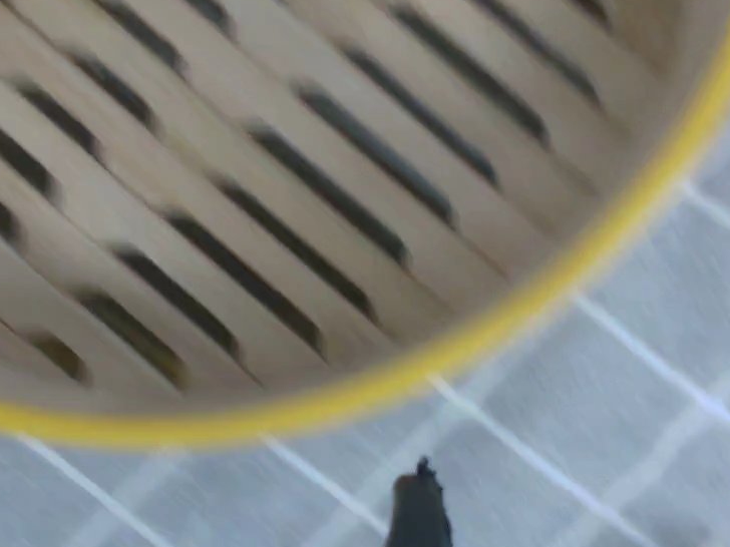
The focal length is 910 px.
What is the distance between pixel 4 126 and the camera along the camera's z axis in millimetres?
210

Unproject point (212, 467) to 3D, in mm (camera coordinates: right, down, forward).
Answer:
(-41, 52, 238)

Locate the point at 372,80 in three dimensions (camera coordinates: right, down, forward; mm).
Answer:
(2, -44, 211)

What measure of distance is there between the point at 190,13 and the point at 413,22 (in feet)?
0.170

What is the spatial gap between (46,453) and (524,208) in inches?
5.48

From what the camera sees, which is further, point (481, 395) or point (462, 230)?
point (481, 395)

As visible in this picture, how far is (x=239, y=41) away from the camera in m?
0.213

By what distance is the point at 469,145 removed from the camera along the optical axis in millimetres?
212

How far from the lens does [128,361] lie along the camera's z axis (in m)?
0.208

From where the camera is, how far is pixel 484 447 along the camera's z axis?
0.239m

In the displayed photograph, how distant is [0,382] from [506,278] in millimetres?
113

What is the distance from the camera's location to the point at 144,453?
0.778ft

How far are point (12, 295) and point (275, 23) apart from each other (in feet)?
0.288

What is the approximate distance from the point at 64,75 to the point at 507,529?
0.159 meters

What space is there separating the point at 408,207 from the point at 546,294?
0.151ft

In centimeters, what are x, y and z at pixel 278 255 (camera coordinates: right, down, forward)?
(-2.0, -0.4, 20.9)

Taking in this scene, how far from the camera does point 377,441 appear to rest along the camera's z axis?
23.9 cm

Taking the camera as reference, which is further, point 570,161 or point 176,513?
point 176,513

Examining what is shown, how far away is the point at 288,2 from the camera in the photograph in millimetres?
216

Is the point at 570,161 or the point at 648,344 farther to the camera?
the point at 648,344

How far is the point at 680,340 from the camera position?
0.790 feet
